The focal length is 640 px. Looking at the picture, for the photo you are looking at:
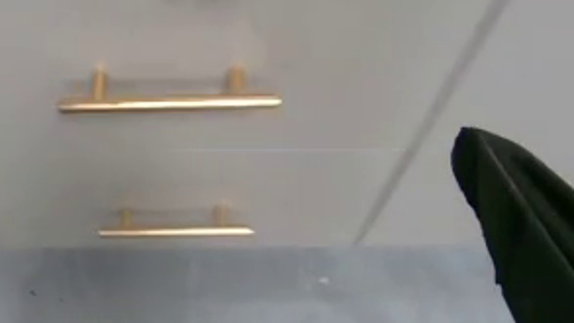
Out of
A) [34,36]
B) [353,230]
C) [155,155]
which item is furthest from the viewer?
[353,230]

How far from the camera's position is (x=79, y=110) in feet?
1.605

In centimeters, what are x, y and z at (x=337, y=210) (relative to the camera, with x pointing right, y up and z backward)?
(5.5, -5.6, -77.4)

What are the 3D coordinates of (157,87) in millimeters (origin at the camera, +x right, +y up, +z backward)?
(-104, 60, -506)

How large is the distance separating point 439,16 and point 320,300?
0.465 metres

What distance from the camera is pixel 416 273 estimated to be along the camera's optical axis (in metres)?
0.877

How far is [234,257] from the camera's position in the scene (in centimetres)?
86.2

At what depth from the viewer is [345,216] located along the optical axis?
787 millimetres

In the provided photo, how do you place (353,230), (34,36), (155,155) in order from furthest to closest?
(353,230)
(155,155)
(34,36)

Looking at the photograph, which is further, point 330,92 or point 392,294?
point 392,294

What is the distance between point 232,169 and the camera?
65.2cm

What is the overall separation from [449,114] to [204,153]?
222 mm

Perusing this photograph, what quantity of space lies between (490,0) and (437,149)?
209 millimetres

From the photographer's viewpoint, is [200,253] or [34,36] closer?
[34,36]

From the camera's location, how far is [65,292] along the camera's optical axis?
2.676ft

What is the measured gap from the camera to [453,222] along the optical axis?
2.727 ft

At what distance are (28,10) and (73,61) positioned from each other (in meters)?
0.061

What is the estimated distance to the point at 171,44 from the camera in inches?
18.24

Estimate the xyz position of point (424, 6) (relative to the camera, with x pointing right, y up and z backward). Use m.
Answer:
(0.091, 0.107, -0.468)

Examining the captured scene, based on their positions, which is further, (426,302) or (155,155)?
(426,302)

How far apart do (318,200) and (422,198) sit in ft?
0.392

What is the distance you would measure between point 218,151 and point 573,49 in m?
0.301

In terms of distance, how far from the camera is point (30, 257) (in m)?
0.836
